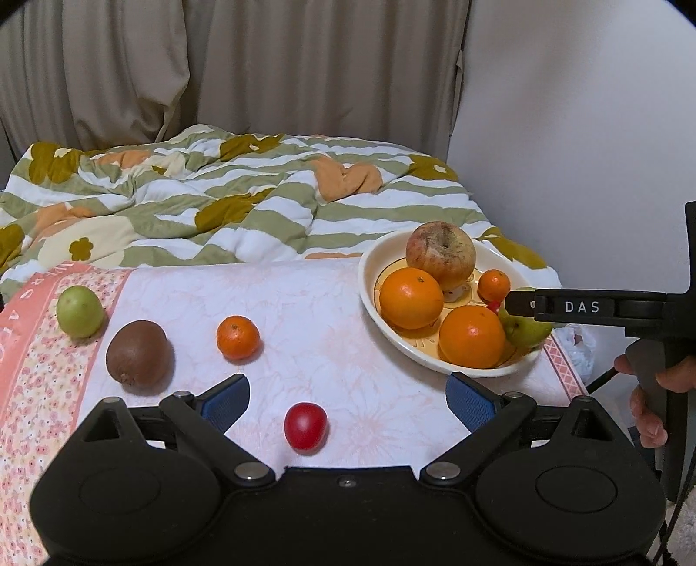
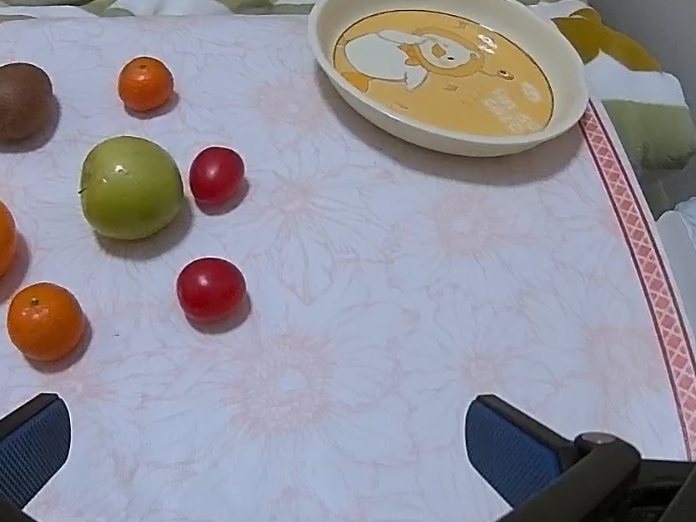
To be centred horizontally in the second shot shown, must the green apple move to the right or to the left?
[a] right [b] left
[a]
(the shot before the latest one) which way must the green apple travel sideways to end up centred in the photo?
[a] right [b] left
[b]
